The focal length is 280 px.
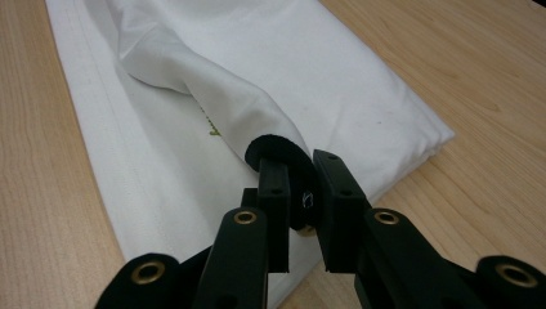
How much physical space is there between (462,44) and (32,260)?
0.37 m

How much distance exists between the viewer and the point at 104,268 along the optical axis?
122mm

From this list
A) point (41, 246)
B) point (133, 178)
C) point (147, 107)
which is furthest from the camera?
point (147, 107)

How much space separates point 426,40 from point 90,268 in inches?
12.49

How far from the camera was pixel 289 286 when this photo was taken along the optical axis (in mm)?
113

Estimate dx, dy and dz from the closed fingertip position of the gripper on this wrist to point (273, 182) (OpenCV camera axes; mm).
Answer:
(-9, 2, -31)

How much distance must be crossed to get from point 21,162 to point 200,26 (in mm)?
136

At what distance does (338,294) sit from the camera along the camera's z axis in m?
0.13

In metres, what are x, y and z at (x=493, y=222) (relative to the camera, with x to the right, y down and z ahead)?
(0.129, 0.040, 0.162)

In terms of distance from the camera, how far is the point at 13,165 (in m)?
0.14

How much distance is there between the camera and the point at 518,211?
169 millimetres

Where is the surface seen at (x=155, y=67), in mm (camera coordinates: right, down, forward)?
(-71, -52, 168)

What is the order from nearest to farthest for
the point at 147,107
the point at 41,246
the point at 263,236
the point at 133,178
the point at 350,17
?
1. the point at 263,236
2. the point at 41,246
3. the point at 133,178
4. the point at 147,107
5. the point at 350,17

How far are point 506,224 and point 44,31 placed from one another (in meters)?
0.34

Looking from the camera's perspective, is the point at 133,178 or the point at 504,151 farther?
the point at 504,151

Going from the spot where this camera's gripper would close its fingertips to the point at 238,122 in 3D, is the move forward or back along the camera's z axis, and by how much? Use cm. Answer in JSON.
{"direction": "forward", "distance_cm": 2.4}

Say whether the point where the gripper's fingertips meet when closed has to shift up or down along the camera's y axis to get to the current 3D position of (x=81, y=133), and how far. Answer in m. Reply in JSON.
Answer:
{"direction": "up", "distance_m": 0.019}

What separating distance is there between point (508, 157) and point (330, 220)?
0.625ft

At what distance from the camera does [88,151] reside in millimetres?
153

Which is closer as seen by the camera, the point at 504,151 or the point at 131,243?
the point at 131,243

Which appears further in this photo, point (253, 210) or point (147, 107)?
point (147, 107)

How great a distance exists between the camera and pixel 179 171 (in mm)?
144

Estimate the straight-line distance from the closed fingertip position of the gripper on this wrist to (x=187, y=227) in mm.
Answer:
62

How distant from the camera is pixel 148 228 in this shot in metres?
0.13

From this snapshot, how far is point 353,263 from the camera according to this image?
0.08m

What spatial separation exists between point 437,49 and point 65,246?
0.32m

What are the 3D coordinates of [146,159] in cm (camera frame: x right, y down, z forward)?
(-6.9, 0.3, 15.2)
